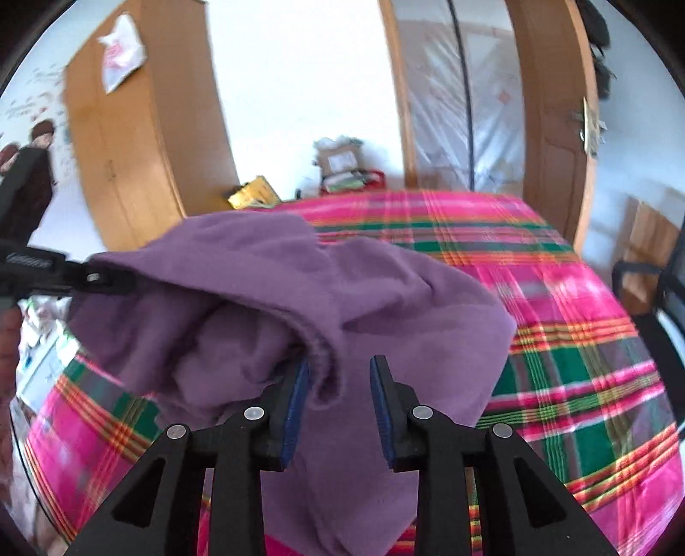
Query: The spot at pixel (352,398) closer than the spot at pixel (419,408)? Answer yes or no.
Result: No.
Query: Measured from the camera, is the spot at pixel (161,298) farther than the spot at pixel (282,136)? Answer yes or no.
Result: No.
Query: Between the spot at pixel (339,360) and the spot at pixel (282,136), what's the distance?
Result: 144.5 cm.
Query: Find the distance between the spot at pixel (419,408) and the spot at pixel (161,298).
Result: 15.4 cm.
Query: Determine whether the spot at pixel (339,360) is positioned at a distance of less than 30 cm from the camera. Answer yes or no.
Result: Yes.
